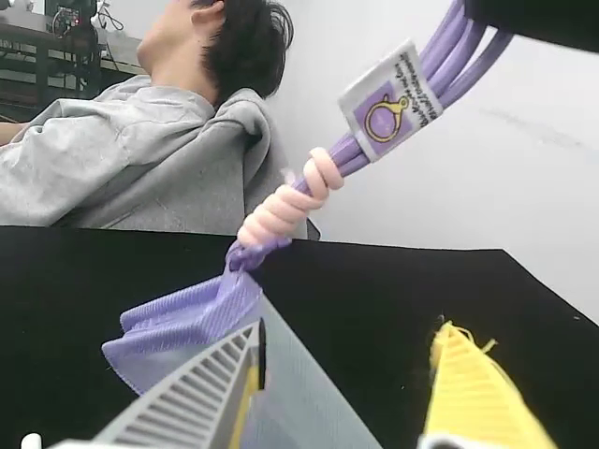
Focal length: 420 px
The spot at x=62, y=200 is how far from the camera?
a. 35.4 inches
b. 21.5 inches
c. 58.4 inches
b
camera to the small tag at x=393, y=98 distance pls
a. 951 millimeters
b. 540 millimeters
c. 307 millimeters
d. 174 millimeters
d
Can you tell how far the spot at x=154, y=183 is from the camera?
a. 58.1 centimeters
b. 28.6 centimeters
a
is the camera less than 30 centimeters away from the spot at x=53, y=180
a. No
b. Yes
a
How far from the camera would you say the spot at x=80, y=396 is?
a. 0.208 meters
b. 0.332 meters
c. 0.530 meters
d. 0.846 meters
b
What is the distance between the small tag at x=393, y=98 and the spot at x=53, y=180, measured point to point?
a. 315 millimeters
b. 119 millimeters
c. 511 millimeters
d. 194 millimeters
c
